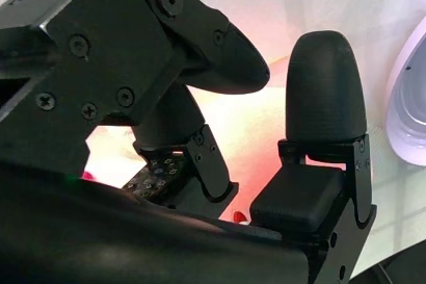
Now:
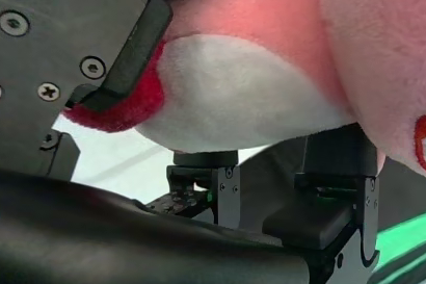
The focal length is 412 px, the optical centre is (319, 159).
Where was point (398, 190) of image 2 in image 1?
out of view
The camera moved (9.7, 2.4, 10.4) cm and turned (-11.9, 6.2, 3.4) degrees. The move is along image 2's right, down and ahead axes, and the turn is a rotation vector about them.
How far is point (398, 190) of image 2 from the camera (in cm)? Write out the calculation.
In image 1: out of view, so can't triangulate
Estimated depth: about 78.5 cm
